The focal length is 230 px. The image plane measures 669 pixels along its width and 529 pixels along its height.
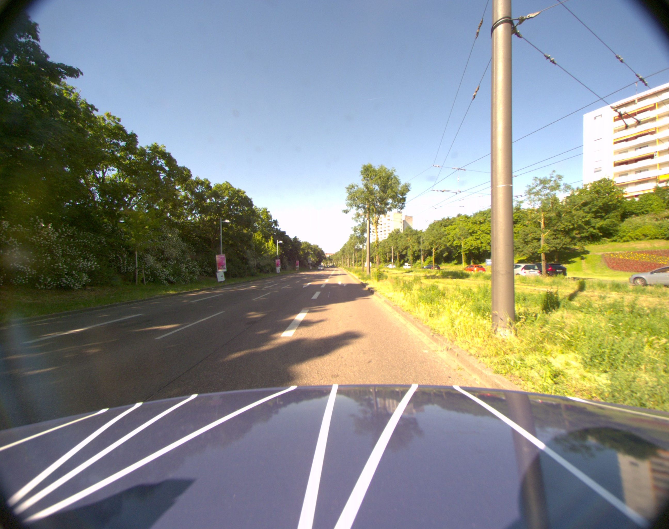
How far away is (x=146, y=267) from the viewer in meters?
17.0

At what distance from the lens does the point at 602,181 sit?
33.7 meters

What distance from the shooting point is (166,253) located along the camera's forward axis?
2004cm

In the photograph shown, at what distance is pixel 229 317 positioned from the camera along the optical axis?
810 cm

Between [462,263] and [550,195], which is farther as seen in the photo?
[462,263]

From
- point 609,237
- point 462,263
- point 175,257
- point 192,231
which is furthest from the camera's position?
point 462,263

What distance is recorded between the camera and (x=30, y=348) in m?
5.44

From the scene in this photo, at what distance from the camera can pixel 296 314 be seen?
26.9ft

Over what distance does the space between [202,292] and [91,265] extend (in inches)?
235

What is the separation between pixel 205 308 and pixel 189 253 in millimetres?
17323

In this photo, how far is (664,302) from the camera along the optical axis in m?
8.87

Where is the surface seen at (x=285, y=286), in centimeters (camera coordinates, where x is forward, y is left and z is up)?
(1959, 419, -162)

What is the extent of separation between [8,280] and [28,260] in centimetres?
105

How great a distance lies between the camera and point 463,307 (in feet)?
23.3

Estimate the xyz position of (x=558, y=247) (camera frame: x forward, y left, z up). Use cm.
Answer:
(3042, -2886, 256)

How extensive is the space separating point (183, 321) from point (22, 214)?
13097mm

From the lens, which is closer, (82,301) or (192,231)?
(82,301)

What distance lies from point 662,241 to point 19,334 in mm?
56331

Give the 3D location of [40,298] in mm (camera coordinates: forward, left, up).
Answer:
(10887, 13682, -1471)

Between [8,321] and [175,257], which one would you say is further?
[175,257]

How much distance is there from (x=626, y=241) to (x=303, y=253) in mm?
63091

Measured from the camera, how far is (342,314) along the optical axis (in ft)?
26.2

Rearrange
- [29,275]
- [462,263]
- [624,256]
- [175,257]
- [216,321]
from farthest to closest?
[462,263] > [624,256] > [175,257] > [29,275] > [216,321]
